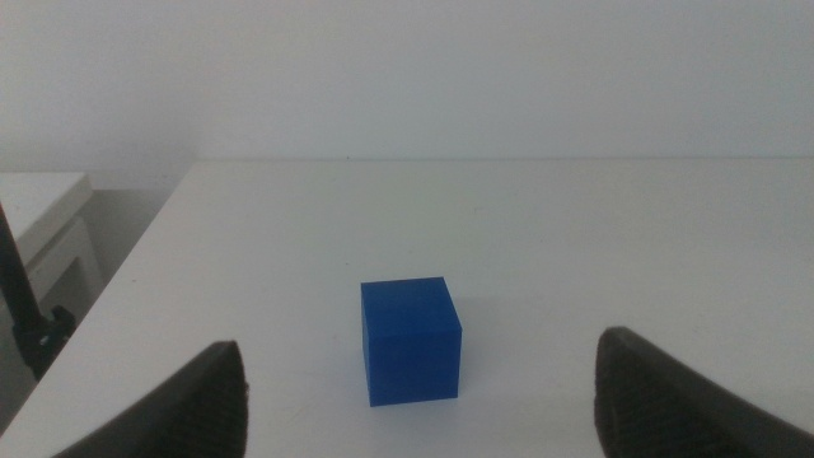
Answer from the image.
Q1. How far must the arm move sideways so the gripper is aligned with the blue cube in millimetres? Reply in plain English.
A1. The side-to-side move that centers the gripper on the blue cube is 2 mm left.

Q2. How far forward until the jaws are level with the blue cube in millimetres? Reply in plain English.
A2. The approach-axis offset between the TCP and the blue cube is 165 mm.

